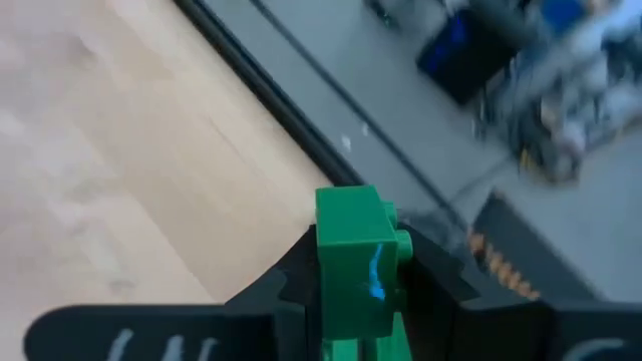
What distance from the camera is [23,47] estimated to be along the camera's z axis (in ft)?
0.862

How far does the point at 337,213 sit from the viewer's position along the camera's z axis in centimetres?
8.7

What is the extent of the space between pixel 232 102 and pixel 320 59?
5.161ft

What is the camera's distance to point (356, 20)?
213.0 cm

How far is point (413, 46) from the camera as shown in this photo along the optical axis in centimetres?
226.9

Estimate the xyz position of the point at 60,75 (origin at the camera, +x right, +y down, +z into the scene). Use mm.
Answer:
(-216, -88, 264)

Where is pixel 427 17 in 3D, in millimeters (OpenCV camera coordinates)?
(799, -1249, 2427)

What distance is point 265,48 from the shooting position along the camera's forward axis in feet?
5.422

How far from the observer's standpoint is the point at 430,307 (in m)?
0.066

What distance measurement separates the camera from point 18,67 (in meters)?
0.253

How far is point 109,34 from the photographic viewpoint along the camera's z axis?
0.995 ft

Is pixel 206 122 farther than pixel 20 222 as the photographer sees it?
Yes

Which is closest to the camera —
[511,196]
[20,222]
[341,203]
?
[341,203]

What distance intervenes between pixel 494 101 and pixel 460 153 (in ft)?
1.669

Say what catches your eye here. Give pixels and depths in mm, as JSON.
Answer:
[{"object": "green block", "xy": [353, 250], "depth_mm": 76}]

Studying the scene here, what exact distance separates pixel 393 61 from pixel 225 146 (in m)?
2.000

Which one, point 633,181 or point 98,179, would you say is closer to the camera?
point 98,179

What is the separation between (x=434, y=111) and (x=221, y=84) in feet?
6.135
